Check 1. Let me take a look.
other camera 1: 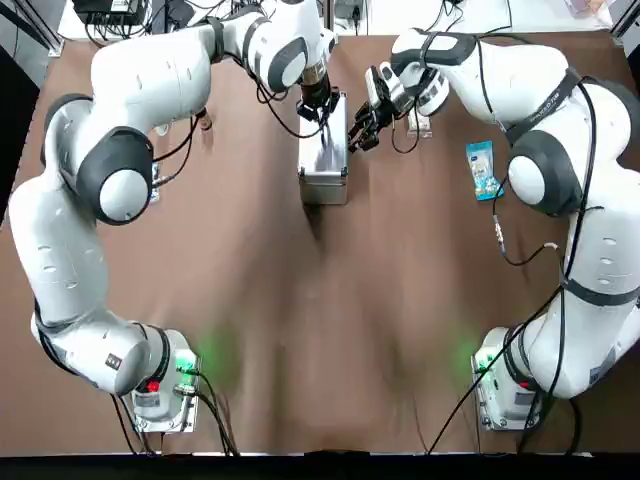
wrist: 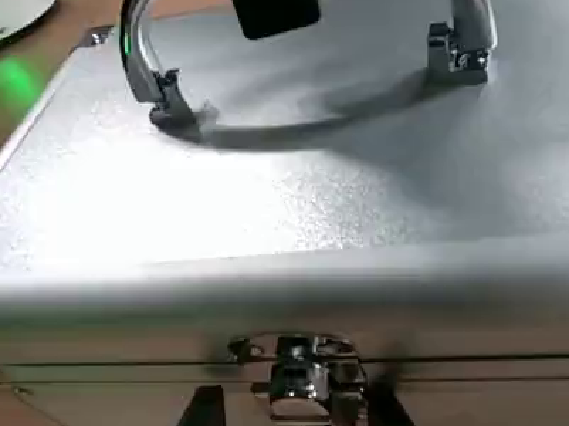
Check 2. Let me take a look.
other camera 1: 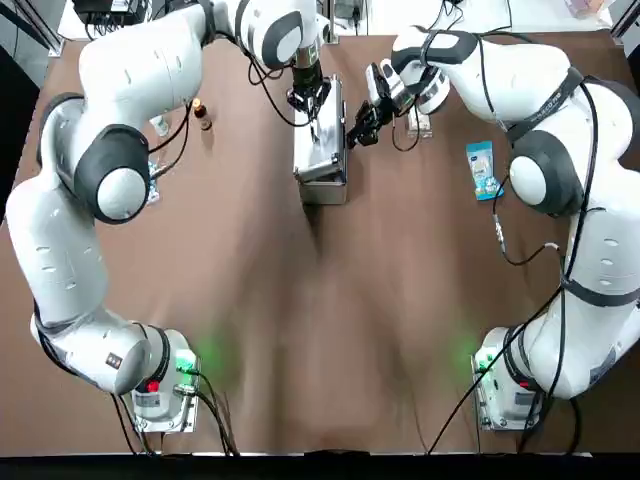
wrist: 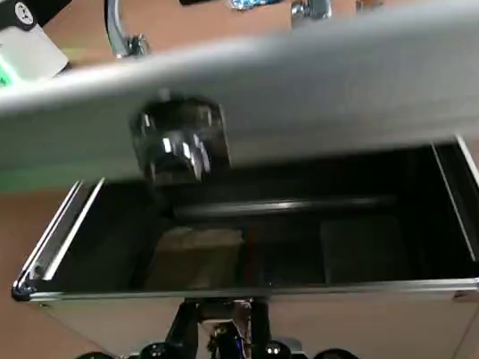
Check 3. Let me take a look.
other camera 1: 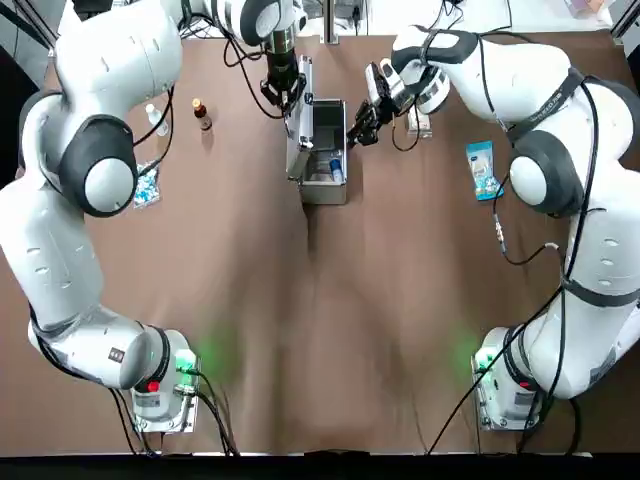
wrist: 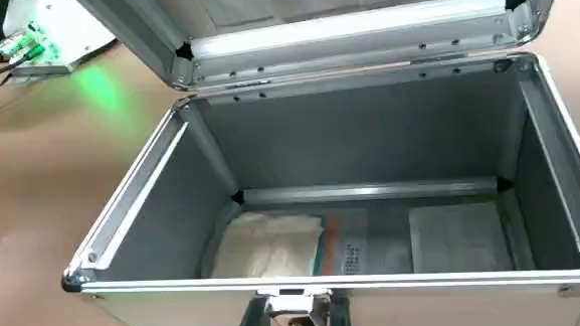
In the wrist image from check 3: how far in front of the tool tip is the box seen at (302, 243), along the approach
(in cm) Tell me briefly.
15.5 cm forward.
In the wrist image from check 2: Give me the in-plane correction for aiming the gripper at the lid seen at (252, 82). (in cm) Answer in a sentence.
Shift it 1.2 cm to the right and 9.9 cm up.
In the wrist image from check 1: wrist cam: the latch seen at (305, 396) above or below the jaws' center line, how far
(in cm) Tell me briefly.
About 1.4 cm up.
